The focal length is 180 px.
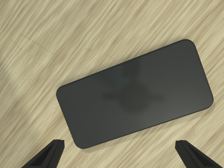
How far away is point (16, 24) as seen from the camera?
196 mm

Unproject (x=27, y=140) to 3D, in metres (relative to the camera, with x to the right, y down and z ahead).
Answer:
(-0.098, 0.066, 0.207)

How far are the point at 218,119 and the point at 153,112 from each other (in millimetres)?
68

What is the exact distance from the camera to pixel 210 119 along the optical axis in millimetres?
184

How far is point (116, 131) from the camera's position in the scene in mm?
186

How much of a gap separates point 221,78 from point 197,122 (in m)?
0.05

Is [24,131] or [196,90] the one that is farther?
[24,131]

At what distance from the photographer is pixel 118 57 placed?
188 millimetres

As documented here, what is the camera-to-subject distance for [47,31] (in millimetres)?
193

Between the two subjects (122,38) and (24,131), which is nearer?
(122,38)

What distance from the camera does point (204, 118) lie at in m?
0.18

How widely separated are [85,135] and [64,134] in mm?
29

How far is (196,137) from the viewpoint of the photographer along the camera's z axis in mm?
187

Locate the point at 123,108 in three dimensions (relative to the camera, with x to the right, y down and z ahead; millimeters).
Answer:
(12, 25, 184)

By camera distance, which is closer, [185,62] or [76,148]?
[185,62]

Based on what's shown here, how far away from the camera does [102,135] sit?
189mm

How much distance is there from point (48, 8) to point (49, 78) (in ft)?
0.25
